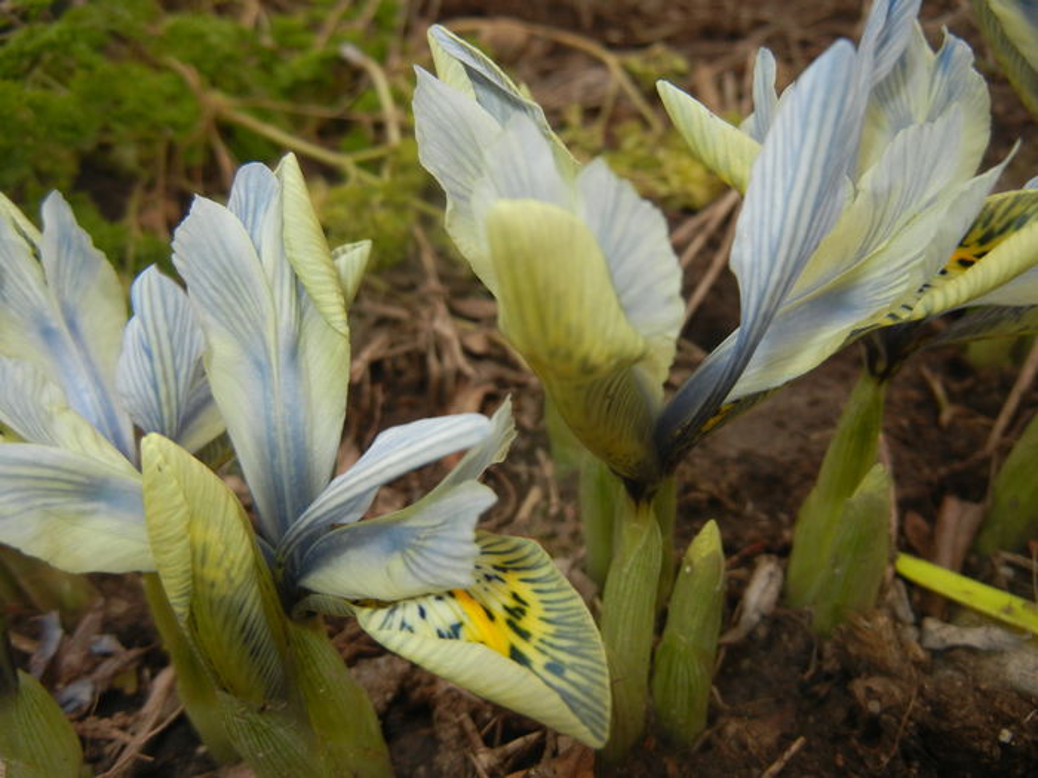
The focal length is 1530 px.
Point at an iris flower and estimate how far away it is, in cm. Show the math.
Position in the image: (322, 513)
Edges: (189, 215), (584, 740)
Apparent size = √((584 − 189)² + (740 − 215)²) = 657 px
Real size ≈ 8.2 cm
Distance = focal length × real size / apparent size = 1530 × 8.2 / 657 = 19.1 cm
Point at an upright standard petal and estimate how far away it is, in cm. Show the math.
Position in the image: (777, 225)
Edges: (670, 466), (851, 48)
Apparent size = √((851 − 670)² + (466 − 48)²) = 456 px
Real size ≈ 5.2 cm
Distance = focal length × real size / apparent size = 1530 × 5.2 / 456 = 17.4 cm
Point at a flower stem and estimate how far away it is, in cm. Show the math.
Position in the image: (629, 620)
Edges: (623, 756), (638, 501)
Apparent size = √((638 − 623)² + (756 − 501)²) = 255 px
Real size ≈ 3.4 cm
Distance = focal length × real size / apparent size = 1530 × 3.4 / 255 = 20.4 cm
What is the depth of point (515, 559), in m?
0.19
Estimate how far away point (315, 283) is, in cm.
19.1
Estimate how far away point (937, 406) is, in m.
0.29
